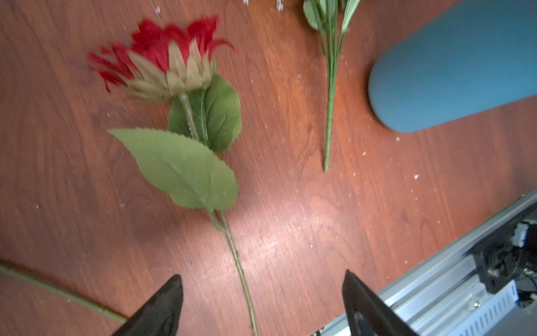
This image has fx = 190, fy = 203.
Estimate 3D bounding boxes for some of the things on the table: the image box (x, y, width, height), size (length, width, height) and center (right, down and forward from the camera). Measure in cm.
- red artificial flower: [88, 16, 145, 84], [8.5, 3.4, 7.1], [-7.4, -6.5, 14.5] cm
- green flower stem: [323, 20, 21, 152], [14.2, 2.8, 3.0], [6.6, -6.8, 20.9] cm

